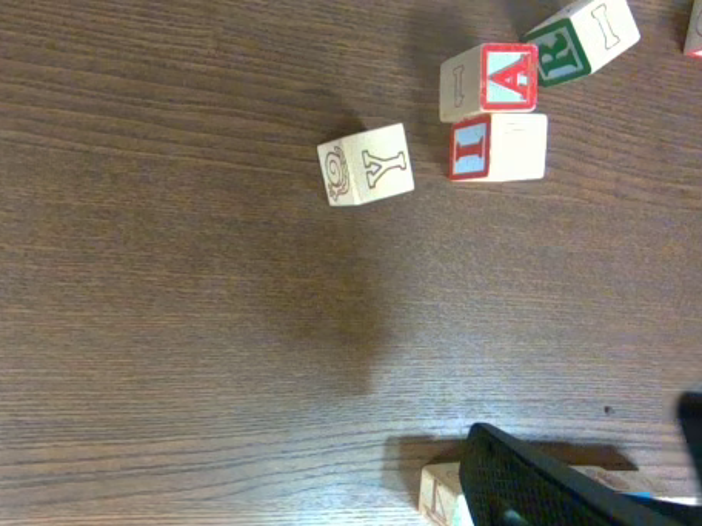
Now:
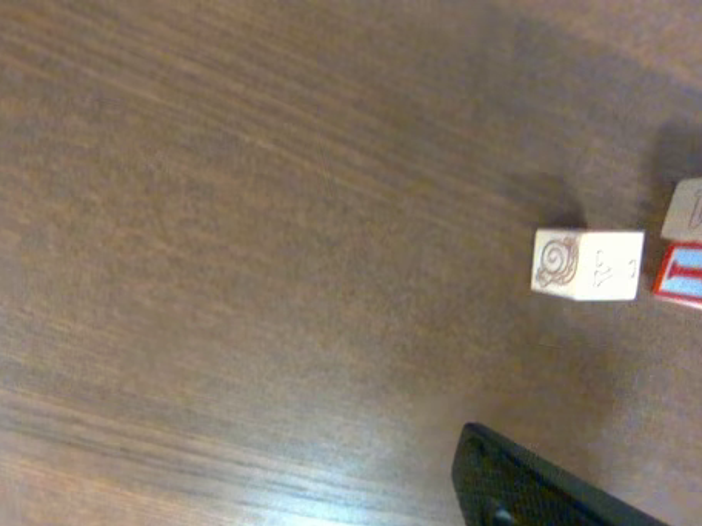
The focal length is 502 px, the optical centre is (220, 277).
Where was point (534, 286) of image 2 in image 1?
[331, 202]
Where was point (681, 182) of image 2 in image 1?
[442, 65]
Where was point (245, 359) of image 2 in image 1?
[59, 355]
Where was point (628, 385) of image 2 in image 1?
[455, 273]
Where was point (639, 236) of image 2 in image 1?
[399, 127]
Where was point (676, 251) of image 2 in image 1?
[456, 132]
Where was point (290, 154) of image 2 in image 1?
[37, 136]
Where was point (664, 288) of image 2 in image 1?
[456, 171]
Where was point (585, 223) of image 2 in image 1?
[363, 128]
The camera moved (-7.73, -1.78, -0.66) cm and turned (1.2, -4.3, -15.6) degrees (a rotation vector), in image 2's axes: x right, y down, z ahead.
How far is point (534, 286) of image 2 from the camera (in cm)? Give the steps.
In image 1: (331, 202)
Lens distortion: small
With the camera's turn undone = (331, 202) rotated by (-1.2, 4.3, 15.6) degrees = (386, 249)
Parallax in x = 386 - 534 = -148 px
Pixels from centre = 386 - 220 = 166 px
Depth = (focal length * move right - pixels from centre * move ahead) / parallax = (502 * (-7.73) - 166 * (-0.66)) / (-148) = (-3880.46 - (-109.56)) / (-148) = -3770.9 / (-148) = 25.5 cm
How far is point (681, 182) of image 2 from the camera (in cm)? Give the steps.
In image 1: (442, 65)
Lens distortion: small
With the camera's turn undone = (442, 65) rotated by (-1.2, 4.3, 15.6) degrees = (536, 143)
Parallax in x = 536 - 681 = -145 px
Pixels from centre = 536 - 220 = 316 px
Depth = (focal length * move right - pixels from centre * move ahead) / parallax = (502 * (-7.73) - 316 * (-0.66)) / (-145) = (-3880.46 - (-208.56)) / (-145) = -3671.9 / (-145) = 25.3 cm
